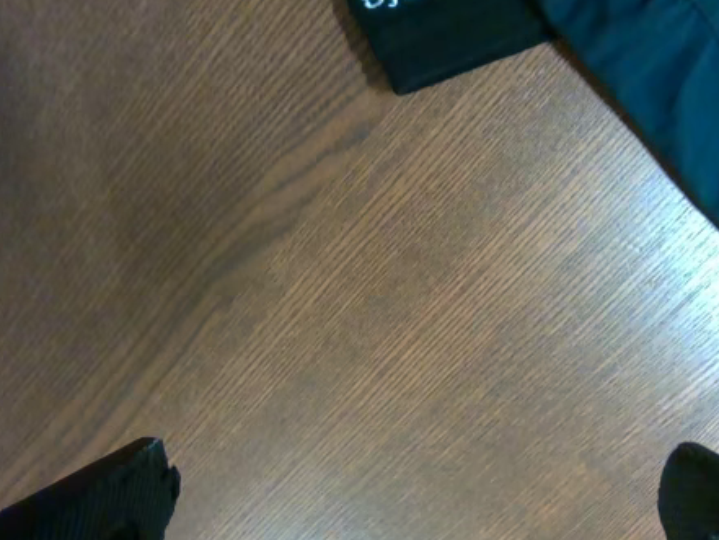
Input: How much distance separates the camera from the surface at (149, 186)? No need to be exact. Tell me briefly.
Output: 0.24 m from the camera.
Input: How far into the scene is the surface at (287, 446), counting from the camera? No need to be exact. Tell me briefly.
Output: Looks like 0.26 m.
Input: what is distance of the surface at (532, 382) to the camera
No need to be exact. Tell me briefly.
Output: 0.24 m or so.
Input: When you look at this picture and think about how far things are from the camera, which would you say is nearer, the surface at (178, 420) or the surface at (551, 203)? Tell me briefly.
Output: The surface at (551, 203) sits closer.
